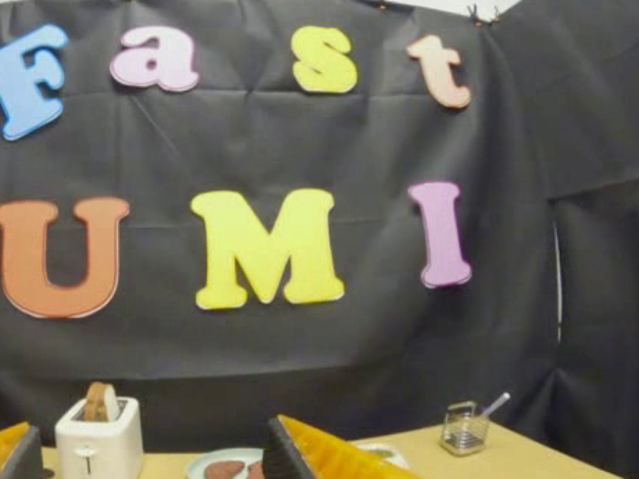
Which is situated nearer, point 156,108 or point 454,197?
point 156,108

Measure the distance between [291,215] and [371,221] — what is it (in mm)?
210

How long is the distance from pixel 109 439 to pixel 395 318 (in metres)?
0.720

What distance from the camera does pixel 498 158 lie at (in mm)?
1333

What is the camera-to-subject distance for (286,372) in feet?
3.197

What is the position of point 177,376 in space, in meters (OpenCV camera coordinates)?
(-0.288, 0.339, 0.896)

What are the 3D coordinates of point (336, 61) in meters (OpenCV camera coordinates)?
(0.088, -0.585, 1.252)

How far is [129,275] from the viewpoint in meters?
0.921

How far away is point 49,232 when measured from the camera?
0.887 meters

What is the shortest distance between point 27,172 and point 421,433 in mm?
1167

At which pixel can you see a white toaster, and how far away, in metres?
(99, 444), 0.580 metres

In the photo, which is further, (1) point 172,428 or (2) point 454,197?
(2) point 454,197

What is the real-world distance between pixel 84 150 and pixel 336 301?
729 mm

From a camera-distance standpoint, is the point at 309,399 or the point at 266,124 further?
the point at 266,124

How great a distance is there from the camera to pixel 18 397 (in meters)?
0.778

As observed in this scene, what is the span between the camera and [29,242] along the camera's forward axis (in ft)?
2.822

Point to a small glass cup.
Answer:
(464, 428)

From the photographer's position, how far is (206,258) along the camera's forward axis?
98.6cm

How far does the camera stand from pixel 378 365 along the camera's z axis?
1.060 meters
